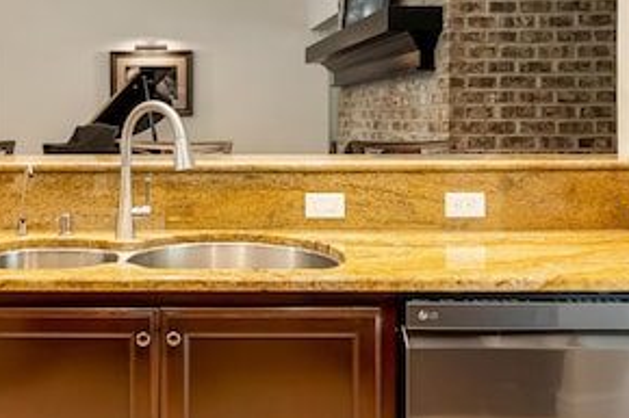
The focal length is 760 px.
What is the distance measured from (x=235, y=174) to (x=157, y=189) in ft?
0.78

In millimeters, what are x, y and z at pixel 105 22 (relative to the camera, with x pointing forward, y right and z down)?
(7353, -2114, -1890)

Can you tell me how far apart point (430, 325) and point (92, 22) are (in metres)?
6.48

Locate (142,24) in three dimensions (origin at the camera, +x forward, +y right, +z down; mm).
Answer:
(7444, -1746, -1877)

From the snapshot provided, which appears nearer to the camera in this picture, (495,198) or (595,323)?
(595,323)

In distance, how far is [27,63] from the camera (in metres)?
7.19

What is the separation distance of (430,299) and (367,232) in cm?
60

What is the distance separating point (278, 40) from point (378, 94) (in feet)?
8.95

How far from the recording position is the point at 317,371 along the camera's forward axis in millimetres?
1707

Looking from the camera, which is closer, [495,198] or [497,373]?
[497,373]

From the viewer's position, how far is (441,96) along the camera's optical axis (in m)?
3.98

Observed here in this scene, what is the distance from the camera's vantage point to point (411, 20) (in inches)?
153

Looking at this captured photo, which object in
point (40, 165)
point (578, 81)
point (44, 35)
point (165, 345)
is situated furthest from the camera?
point (44, 35)

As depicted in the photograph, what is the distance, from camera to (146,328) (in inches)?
64.1

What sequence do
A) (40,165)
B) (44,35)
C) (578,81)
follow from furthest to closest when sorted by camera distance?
1. (44,35)
2. (578,81)
3. (40,165)

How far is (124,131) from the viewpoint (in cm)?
205

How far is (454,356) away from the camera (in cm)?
172

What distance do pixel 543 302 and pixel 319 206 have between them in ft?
2.49

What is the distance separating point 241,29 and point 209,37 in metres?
0.35

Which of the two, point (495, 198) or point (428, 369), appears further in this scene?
point (495, 198)

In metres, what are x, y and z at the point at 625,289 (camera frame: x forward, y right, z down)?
(1.78, 0.63, 0.16)

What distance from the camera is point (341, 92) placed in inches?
260

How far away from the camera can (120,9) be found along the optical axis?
738 centimetres
